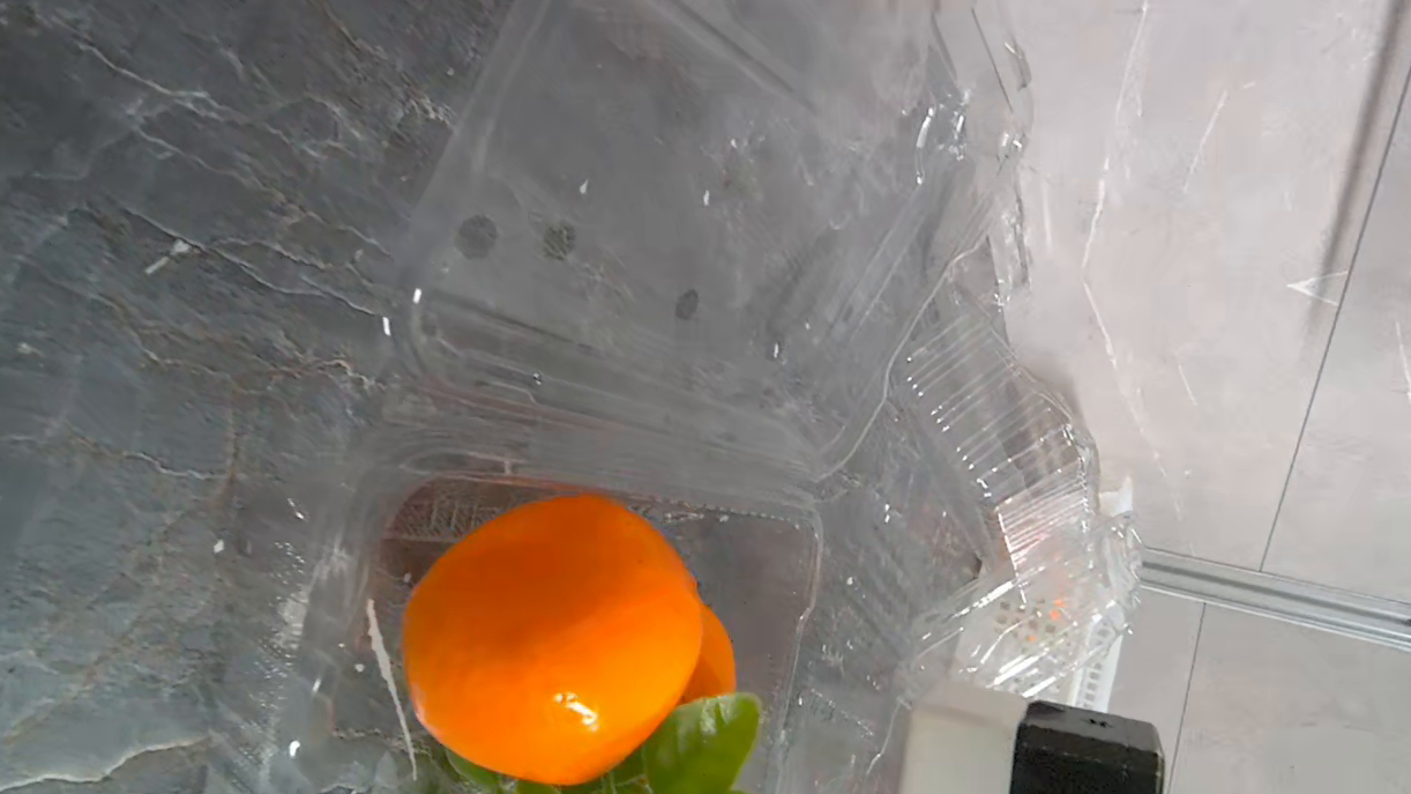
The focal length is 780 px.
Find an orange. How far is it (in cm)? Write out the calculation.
Location: (553, 617)
Opposite edges: (456, 543), (648, 735)
Apparent size = √((648 - 456)² + (735 - 543)²) = 272 px
Actual size ≈ 5.3 cm
Depth = focal length × actual size / apparent size = 780 × 5.3 / 272 = 15.2 cm
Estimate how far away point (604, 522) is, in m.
0.164
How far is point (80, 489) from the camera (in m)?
0.138
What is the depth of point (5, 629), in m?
0.132
